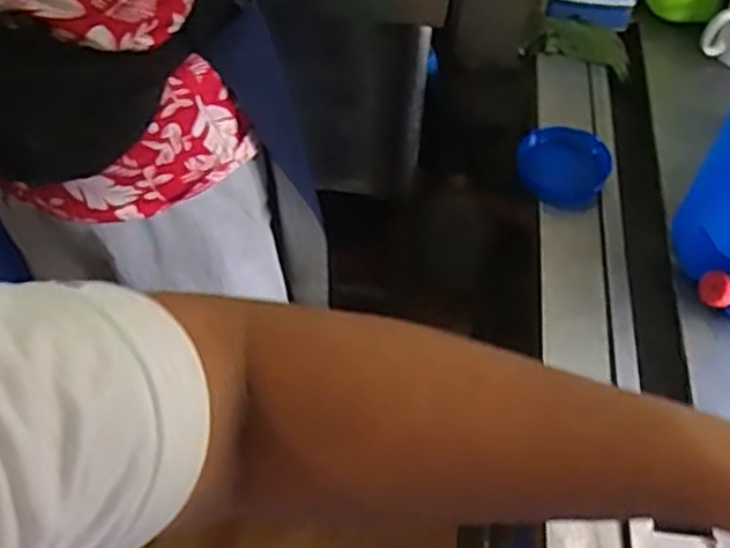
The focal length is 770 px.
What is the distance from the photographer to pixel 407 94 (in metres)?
0.973

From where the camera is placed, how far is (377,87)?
98.1 cm

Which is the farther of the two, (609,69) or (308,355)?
(609,69)

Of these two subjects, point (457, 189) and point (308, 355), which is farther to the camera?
point (457, 189)

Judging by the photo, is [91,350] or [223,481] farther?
[223,481]

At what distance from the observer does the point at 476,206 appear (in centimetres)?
135.3

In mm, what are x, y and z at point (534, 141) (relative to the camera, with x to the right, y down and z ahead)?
(225, -176, 1014)

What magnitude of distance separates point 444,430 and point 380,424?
0.024 metres

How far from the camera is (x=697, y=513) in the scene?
0.970ft

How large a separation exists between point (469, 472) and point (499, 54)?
4.217ft

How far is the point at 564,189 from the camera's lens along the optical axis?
975 millimetres

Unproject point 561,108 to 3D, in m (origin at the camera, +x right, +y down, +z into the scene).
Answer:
(0.295, -0.249, 1.141)

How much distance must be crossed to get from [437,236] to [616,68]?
0.392m

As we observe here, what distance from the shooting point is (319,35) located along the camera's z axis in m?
0.920

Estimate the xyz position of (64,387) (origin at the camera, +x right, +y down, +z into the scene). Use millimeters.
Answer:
(-91, 35, 239)

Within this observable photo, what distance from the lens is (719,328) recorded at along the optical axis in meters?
0.871

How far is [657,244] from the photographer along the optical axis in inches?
42.68

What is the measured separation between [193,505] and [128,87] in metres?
0.500

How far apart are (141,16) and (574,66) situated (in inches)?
26.13

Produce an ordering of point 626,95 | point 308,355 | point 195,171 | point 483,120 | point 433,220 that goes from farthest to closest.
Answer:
point 483,120 → point 433,220 → point 626,95 → point 195,171 → point 308,355

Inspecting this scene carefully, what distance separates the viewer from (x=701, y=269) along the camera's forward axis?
843 millimetres

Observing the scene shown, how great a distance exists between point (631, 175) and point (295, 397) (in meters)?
0.929

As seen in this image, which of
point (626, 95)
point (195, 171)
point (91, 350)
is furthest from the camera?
point (626, 95)
